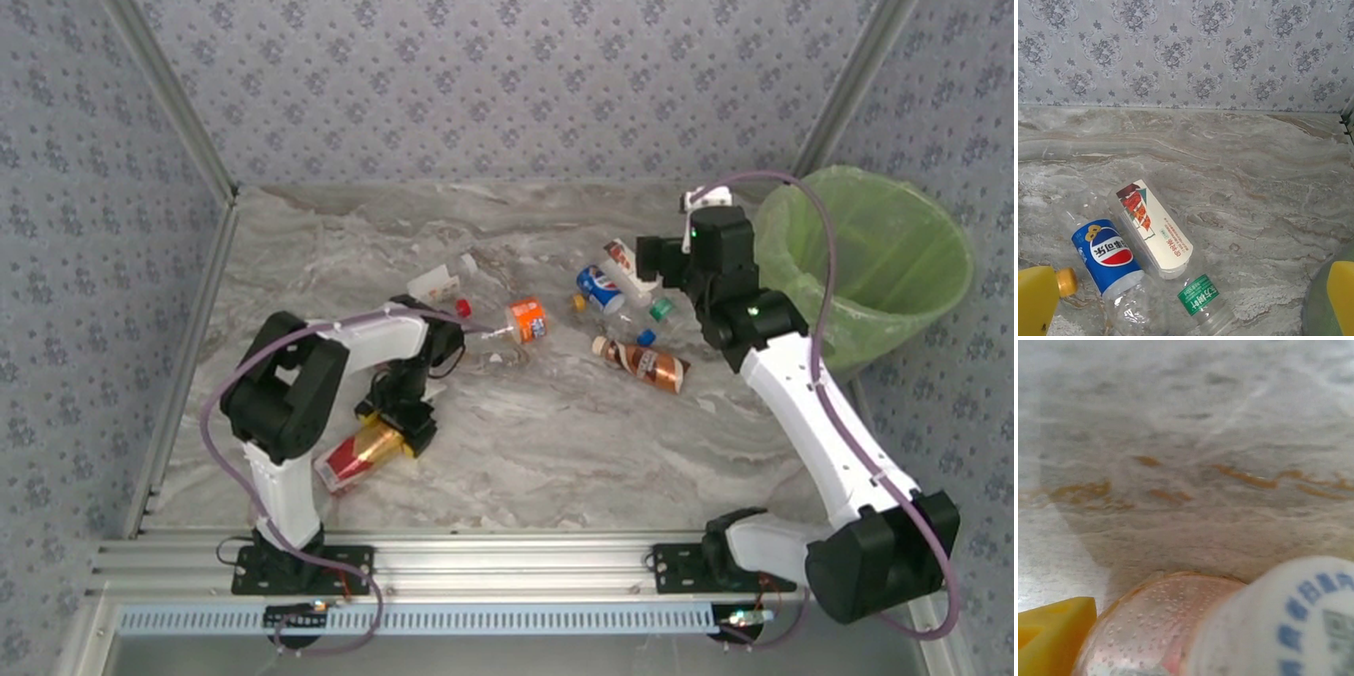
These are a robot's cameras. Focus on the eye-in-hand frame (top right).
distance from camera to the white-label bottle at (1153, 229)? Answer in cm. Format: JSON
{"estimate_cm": 32.2}
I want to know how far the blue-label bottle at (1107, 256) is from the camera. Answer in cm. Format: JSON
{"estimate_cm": 30.4}
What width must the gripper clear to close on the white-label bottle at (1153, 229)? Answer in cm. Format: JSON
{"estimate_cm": 4.2}
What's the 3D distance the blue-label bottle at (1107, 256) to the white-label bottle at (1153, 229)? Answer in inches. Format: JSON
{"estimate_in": 2.3}
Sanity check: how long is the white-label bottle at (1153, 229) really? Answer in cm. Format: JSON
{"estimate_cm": 12.3}
